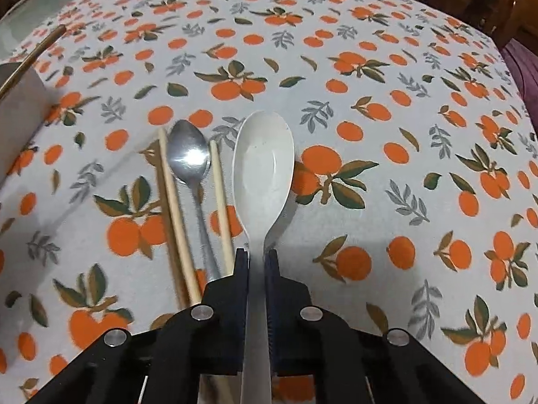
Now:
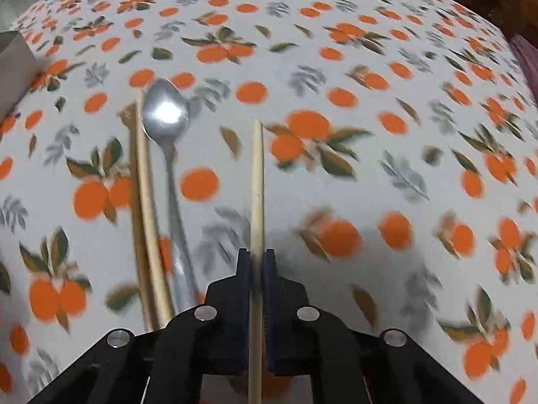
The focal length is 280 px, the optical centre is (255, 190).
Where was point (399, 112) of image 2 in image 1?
[401, 140]
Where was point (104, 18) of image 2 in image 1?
[112, 48]
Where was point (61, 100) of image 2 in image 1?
[80, 135]
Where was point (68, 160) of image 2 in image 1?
[96, 197]
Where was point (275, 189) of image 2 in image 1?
[296, 222]
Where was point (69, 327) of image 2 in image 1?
hidden
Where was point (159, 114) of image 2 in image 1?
[185, 156]
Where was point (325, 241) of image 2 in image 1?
[341, 266]
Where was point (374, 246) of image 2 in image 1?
[383, 267]
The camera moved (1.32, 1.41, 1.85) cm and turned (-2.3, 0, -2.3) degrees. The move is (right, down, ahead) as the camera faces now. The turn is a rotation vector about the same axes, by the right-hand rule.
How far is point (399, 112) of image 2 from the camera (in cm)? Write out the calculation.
In image 1: (401, 140)
Lens distortion: too large to triangulate
Estimated depth: about 17.5 cm
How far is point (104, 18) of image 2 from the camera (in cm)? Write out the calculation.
In image 1: (112, 48)
Lens distortion: too large to triangulate
Estimated depth: about 24.6 cm
